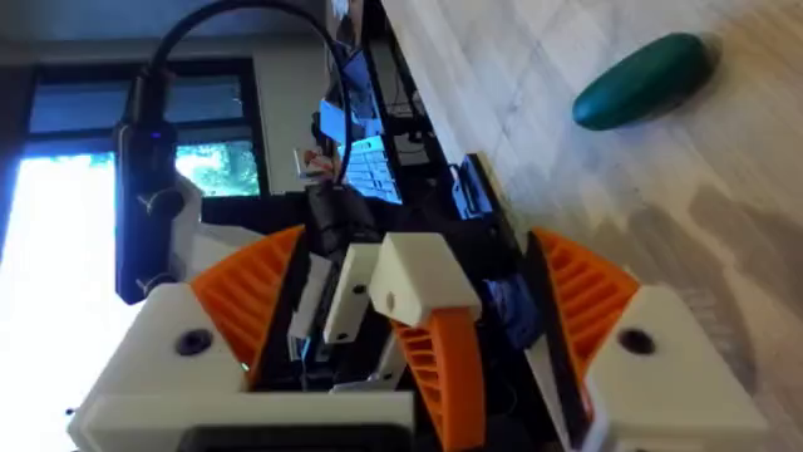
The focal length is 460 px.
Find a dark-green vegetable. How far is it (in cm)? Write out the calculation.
Pixel: (643, 82)
Edge pixels: (581, 125), (705, 48)
Apparent span = √((705 - 581)² + (125 - 48)²) = 146 px
Physical span ≈ 7.5 cm
Depth = focal length · physical span / apparent span = 460 · 7.5 / 146 = 23.6 cm
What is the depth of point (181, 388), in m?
0.113
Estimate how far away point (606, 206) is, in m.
0.311
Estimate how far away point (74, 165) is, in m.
3.265
